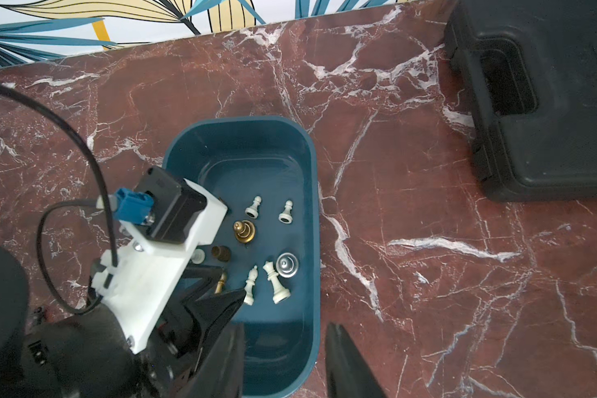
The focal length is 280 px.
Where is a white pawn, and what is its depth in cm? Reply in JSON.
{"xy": [282, 292], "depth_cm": 28.8}
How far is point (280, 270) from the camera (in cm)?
30.1
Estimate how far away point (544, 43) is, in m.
0.286
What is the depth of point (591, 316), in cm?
26.4
